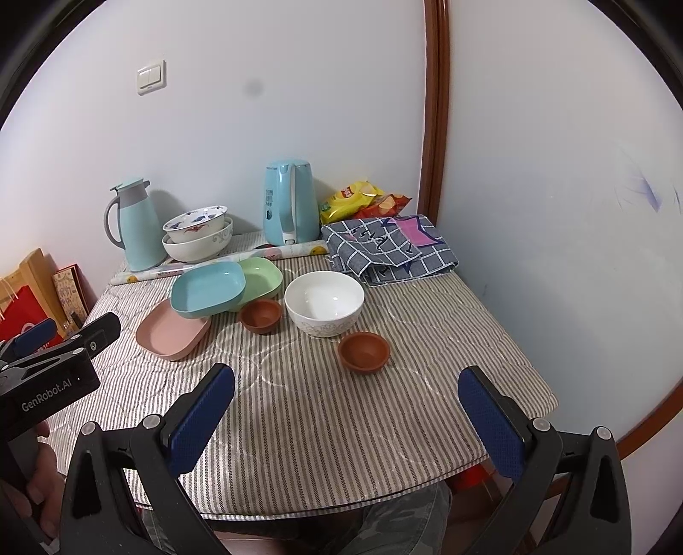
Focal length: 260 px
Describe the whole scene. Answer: A table with a striped cover stands in the corner of a room with pale walls. Bowls, plates, two light blue jug-like containers, snack bags and a folded checked cloth are arranged on it. Black gripper jaws with dark blue pads reach in from the bottom of the view, and a person's hand shows at the left edge.
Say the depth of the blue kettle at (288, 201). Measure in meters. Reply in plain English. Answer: 0.510 meters or so.
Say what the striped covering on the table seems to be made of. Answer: It seems to be made of quilted fabric.
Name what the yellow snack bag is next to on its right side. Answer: A red-orange snack bag
